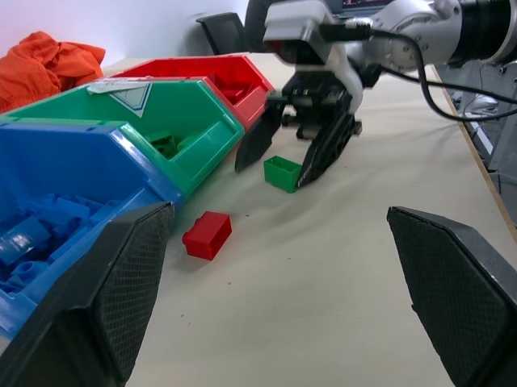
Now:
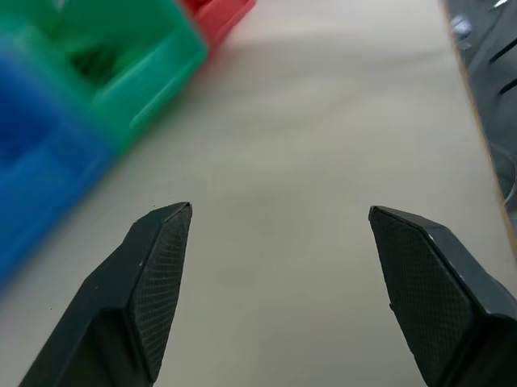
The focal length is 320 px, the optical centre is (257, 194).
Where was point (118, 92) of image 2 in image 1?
[183, 156]
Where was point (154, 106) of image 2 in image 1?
[207, 167]
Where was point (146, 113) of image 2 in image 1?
[202, 171]
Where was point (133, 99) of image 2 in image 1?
[193, 161]
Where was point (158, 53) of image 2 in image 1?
[210, 132]
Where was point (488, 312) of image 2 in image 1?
on the gripper
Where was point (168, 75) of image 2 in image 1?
[217, 146]
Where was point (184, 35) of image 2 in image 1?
[228, 121]
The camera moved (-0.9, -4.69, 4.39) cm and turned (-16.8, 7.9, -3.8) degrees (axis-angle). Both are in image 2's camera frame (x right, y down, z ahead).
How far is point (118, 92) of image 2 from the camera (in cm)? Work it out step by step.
Match in image 1: (183, 156)
Lens distortion: small
Corrected for the turn = (183, 156) rotated by (16.8, -7.9, 3.8) degrees = (132, 43)
Disparity in y = 43 - 92 = -49 px
Pixels from centre = 43 - 194 = -151 px
Depth = (focal length · move down - pixels from centre · move ahead) / disparity = (320 · (-4.69) - (-151) · 4.39) / (-49) = (-1500.8 - (-662.89)) / (-49) = -837.91 / (-49) = 17.1 cm
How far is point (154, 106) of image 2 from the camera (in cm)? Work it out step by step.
Match in image 1: (207, 167)
Lens distortion: small
Corrected for the turn = (207, 167) rotated by (16.8, -7.9, 3.8) degrees = (160, 59)
Disparity in y = 59 - 106 = -47 px
Pixels from centre = 59 - 194 = -135 px
Depth = (focal length · move down - pixels from centre · move ahead) / disparity = (320 · (-4.69) - (-135) · 4.39) / (-47) = (-1500.8 - (-592.65)) / (-47) = -908.15 / (-47) = 19.3 cm
